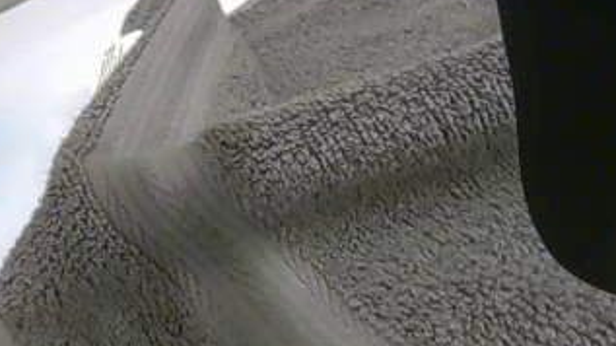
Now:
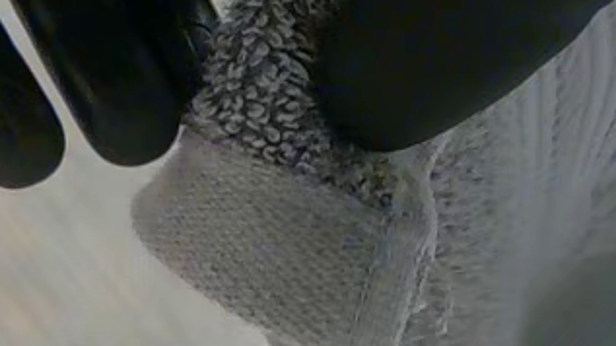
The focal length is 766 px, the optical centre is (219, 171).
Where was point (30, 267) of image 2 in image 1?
out of view
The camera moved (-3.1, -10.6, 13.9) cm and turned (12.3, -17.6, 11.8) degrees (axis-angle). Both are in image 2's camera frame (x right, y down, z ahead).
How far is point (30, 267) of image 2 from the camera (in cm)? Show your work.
Match in image 1: out of view, so can't triangulate
Depth ≈ 56.5 cm
